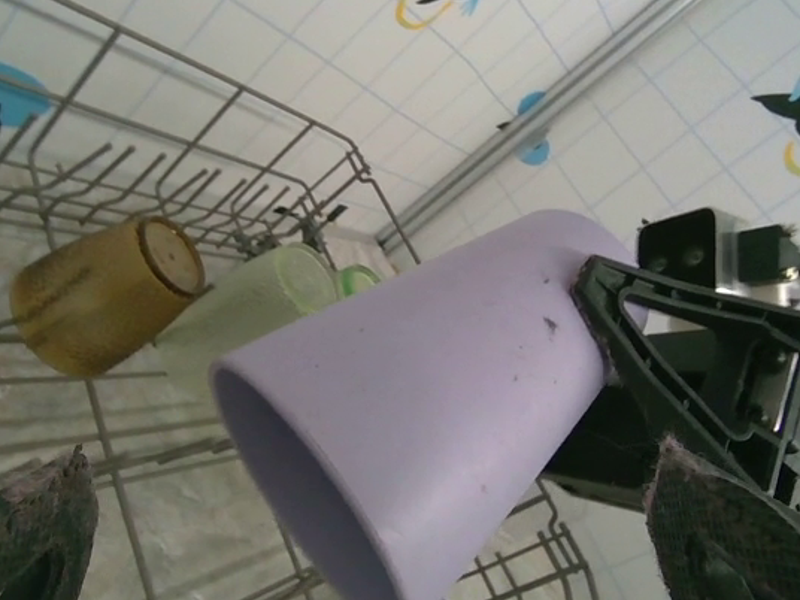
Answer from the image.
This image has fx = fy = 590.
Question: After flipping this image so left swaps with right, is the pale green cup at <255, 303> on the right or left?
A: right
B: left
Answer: A

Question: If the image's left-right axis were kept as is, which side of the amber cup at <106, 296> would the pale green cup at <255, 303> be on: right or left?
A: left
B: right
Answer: B

